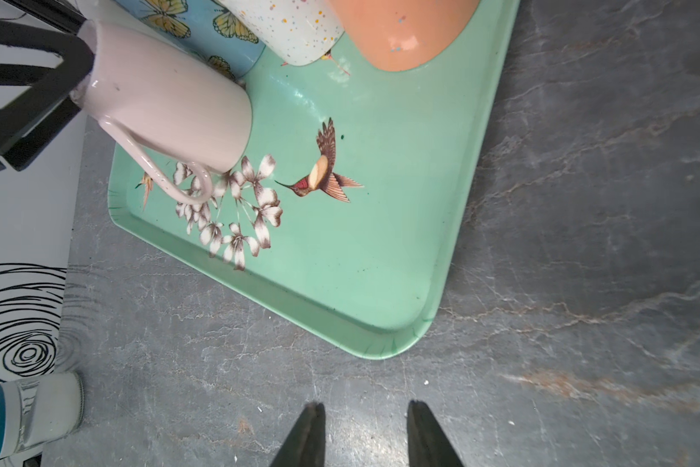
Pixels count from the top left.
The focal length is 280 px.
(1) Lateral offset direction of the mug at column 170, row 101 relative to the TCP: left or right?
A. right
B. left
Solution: B. left
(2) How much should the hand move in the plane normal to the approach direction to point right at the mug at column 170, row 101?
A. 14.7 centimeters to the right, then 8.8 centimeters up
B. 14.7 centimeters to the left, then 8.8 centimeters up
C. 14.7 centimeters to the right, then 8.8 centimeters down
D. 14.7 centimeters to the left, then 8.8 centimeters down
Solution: B. 14.7 centimeters to the left, then 8.8 centimeters up
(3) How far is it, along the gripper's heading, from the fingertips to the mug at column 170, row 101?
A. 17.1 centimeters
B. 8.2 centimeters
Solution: A. 17.1 centimeters
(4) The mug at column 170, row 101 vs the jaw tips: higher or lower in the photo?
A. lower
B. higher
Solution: B. higher
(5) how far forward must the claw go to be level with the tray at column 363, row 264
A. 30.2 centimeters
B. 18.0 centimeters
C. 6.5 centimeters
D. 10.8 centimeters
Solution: D. 10.8 centimeters
